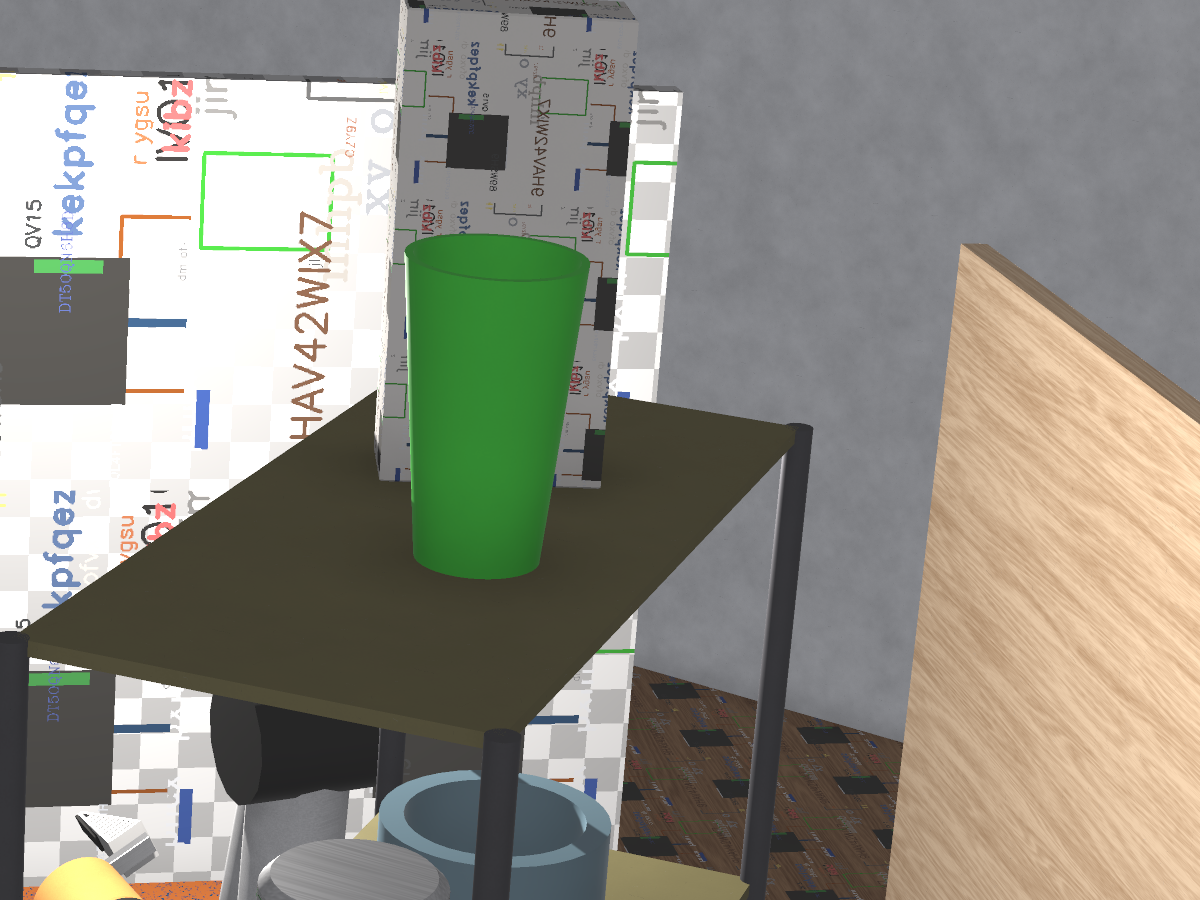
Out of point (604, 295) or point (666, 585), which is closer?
point (604, 295)

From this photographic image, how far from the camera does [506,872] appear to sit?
103.5 cm

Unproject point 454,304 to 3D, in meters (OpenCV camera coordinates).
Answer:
(-0.050, -0.050, 1.121)

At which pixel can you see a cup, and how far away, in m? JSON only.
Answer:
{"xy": [487, 395], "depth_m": 1.131}

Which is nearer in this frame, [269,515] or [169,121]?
[269,515]

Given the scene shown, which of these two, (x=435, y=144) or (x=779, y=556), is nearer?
(x=435, y=144)

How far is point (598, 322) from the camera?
1.243 m

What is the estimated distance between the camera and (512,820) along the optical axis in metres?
1.030

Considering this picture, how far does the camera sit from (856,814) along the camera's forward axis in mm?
4421

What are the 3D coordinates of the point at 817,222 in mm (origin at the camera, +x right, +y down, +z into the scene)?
(303, -317, 4554)

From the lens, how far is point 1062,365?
85.10 inches

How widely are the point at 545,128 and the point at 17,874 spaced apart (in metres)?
0.338

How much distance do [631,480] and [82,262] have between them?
0.976m

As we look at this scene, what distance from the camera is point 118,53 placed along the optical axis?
5106mm

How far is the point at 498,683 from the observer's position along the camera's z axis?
106.6 cm

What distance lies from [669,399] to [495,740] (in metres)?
3.727

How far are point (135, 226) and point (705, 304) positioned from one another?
254.1 cm

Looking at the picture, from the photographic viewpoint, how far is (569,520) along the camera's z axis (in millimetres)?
1227
